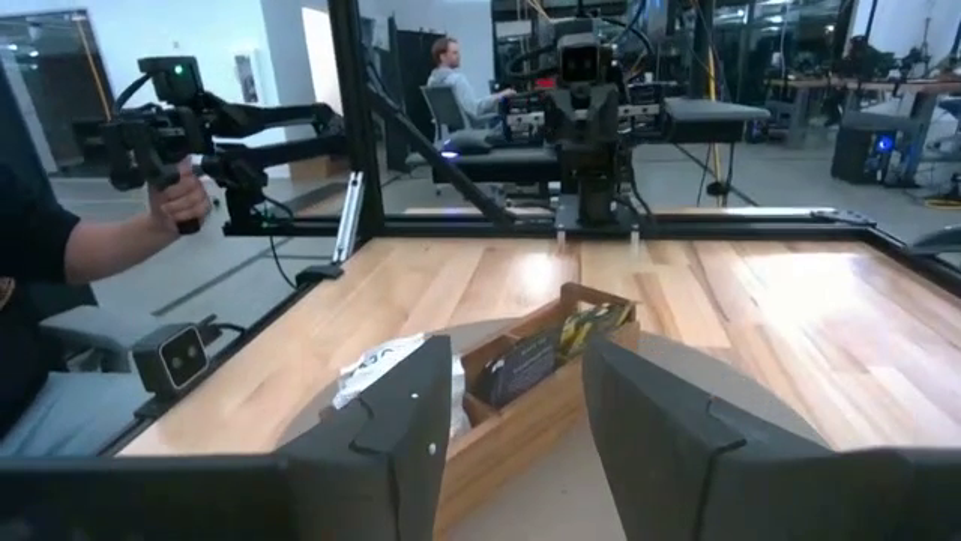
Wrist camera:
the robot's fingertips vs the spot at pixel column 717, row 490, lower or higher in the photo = higher
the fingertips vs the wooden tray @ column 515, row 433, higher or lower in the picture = higher
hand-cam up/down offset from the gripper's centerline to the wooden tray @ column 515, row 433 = 145mm down
